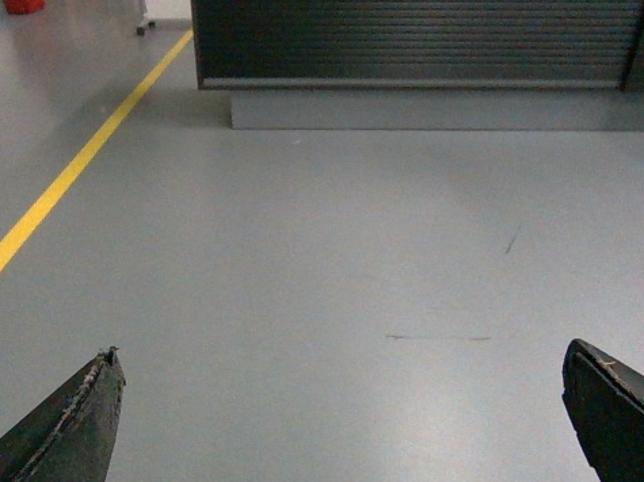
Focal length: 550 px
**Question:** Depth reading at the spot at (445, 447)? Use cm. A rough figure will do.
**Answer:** It's roughly 79 centimeters from the lens.

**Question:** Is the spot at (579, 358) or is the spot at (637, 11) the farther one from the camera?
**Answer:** The spot at (637, 11) lies farther out.

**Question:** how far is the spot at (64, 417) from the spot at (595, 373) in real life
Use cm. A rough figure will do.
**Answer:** About 8 centimeters apart.

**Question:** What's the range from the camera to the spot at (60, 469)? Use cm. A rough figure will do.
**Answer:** Close to 8 centimeters.

